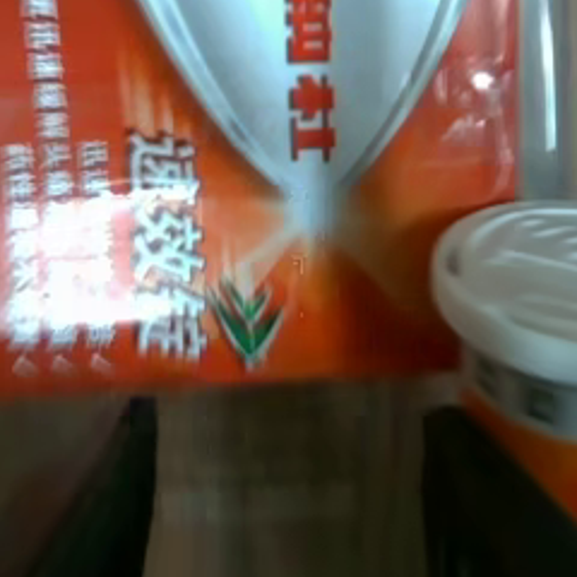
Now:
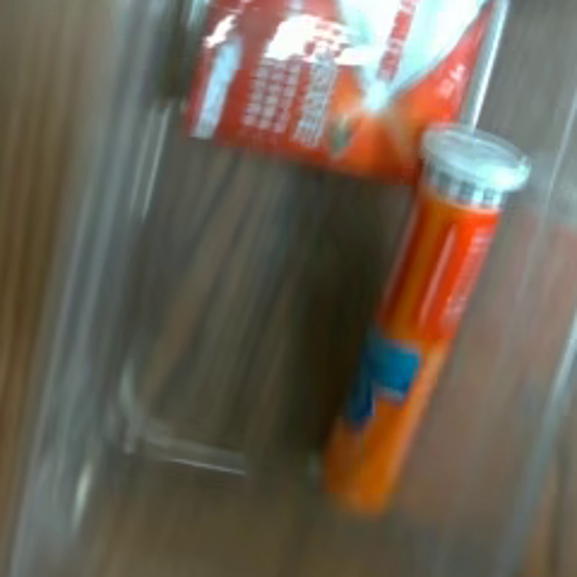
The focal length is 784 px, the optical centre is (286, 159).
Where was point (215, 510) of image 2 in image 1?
out of view
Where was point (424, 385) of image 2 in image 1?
out of view
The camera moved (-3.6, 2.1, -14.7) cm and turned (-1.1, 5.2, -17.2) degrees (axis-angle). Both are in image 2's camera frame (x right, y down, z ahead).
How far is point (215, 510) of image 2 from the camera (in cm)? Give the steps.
In image 1: out of view, so can't triangulate
Depth ≈ 30.1 cm
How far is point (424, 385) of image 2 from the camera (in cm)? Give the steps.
In image 1: out of view, so can't triangulate
Depth ≈ 25.7 cm
